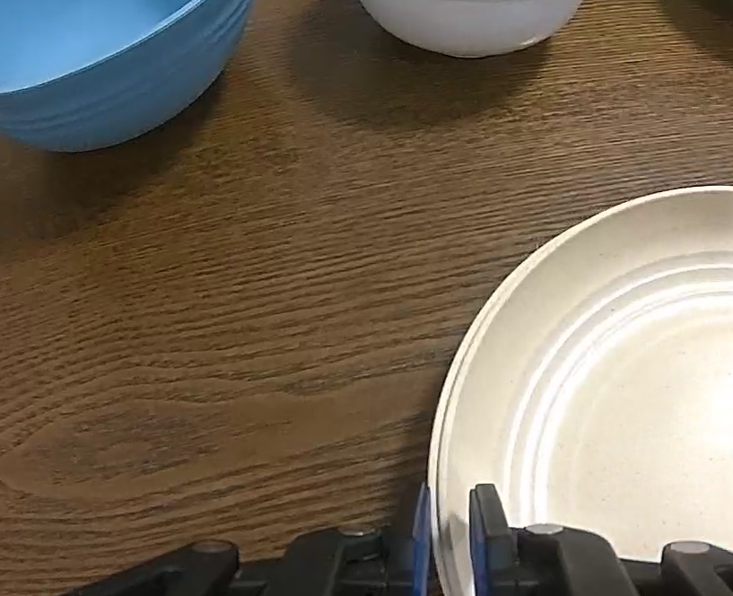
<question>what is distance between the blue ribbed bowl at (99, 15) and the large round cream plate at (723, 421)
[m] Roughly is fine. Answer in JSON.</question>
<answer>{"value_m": 0.33}</answer>
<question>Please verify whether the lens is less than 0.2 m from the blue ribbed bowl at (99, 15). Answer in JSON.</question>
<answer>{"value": false}</answer>
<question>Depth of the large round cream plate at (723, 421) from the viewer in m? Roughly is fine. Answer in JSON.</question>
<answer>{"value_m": 0.19}</answer>
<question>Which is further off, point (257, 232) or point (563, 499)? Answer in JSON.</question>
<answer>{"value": "point (257, 232)"}</answer>
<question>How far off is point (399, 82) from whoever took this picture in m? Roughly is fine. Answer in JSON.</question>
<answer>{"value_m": 0.29}</answer>
